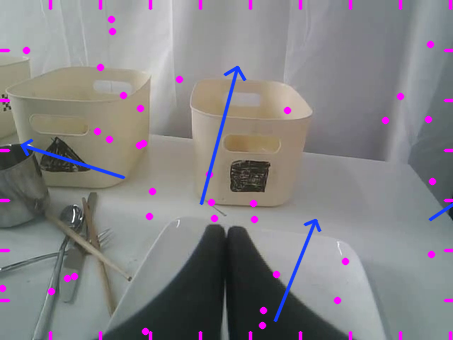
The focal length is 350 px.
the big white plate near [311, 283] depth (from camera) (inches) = 15.6
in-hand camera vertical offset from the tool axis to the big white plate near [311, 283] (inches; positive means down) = 8.0
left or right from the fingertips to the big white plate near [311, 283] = right
